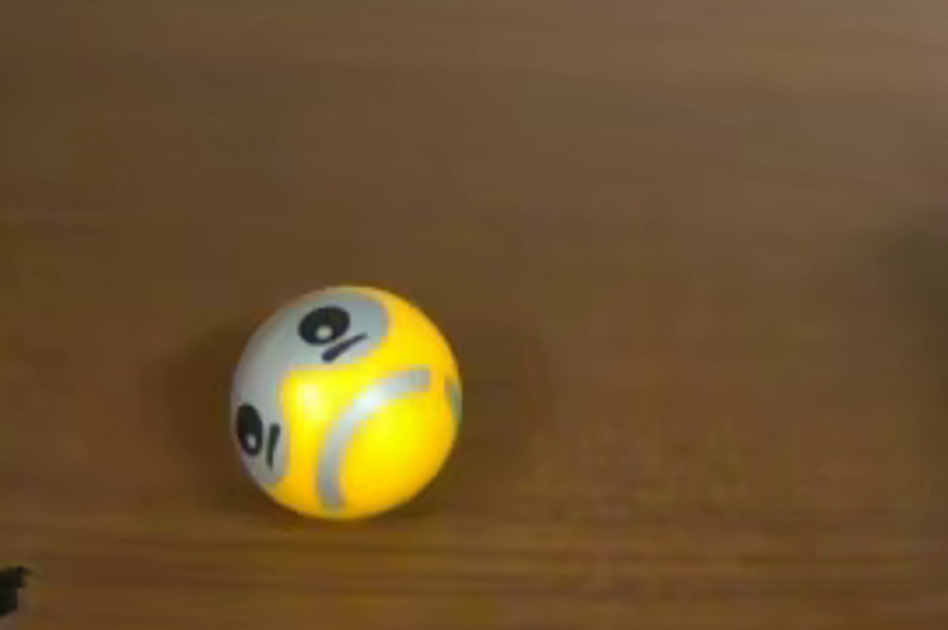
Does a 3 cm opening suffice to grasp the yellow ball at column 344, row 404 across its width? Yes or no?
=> no
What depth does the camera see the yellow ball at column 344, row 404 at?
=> about 26.7 cm
